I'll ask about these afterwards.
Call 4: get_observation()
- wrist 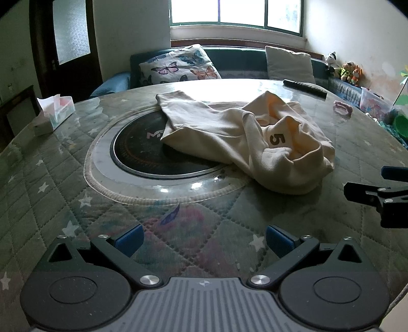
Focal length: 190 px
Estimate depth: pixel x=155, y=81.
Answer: 53.0 inches
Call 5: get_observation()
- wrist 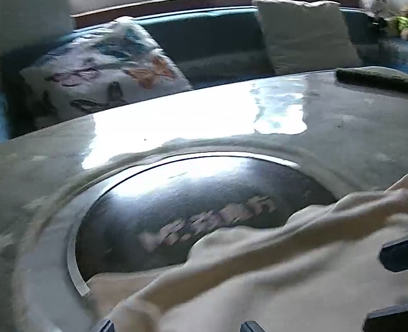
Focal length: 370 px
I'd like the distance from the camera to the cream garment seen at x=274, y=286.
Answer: 8.1 inches
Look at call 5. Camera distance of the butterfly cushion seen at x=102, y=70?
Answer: 58.9 inches
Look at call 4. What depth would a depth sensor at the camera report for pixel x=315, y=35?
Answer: 71.6 inches
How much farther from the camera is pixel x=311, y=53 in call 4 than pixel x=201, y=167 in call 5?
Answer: 61.3 inches
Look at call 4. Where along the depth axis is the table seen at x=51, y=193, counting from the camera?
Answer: 8.1 inches
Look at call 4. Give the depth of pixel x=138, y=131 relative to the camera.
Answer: 12.9 inches
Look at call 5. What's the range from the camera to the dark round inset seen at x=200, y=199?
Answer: 12.7 inches
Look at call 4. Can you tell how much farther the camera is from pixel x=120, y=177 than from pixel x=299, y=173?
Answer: 2.2 inches
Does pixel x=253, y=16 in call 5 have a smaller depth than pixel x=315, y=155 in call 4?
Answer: No
